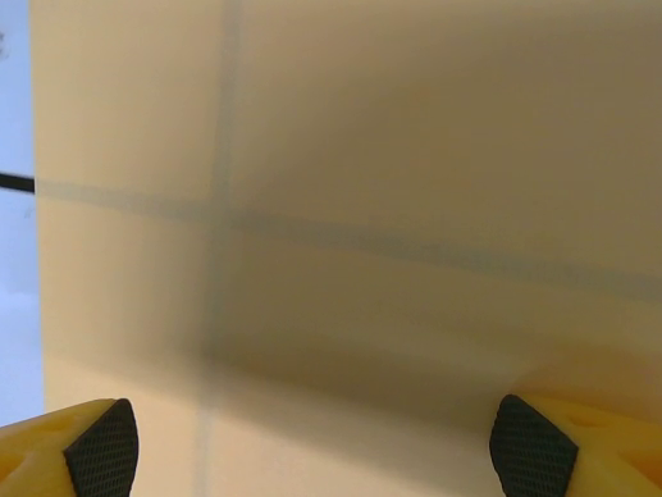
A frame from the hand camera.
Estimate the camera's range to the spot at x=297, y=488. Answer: Depth: 4.4 inches.
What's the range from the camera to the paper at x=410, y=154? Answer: About 3.6 inches from the camera.
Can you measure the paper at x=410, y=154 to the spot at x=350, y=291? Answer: 1.1 inches
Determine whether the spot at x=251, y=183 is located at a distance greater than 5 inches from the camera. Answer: no
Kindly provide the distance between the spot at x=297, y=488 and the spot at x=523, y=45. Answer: Looks like 3.9 inches.
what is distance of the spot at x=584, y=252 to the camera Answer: It's roughly 3.4 inches from the lens.
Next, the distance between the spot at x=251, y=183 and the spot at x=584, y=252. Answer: About 2.4 inches, straight-line.
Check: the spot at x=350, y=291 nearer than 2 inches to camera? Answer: no
